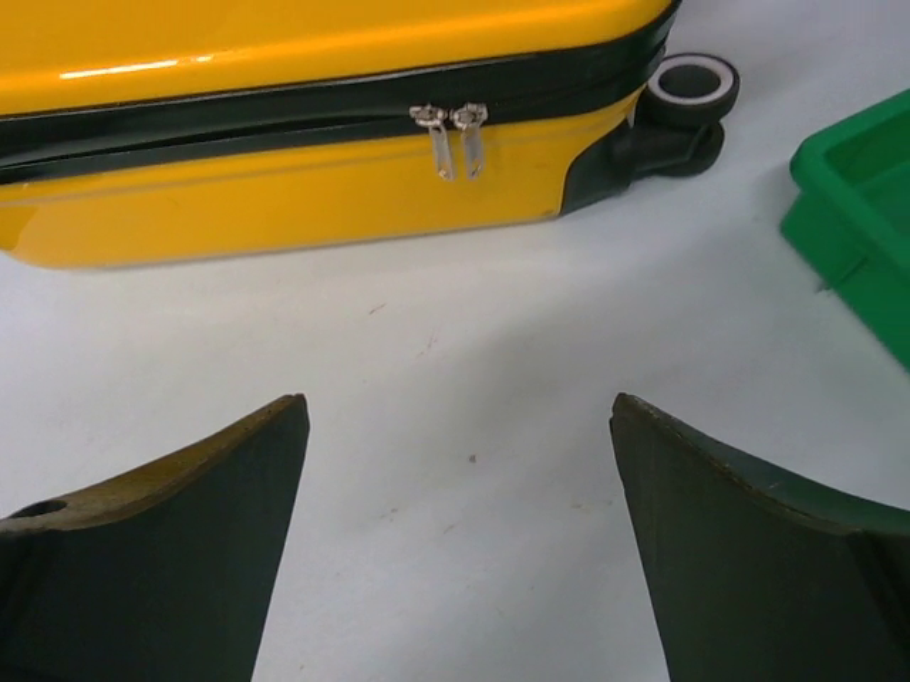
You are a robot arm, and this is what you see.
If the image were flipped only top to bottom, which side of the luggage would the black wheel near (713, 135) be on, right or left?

right

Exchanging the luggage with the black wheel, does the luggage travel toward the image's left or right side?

right

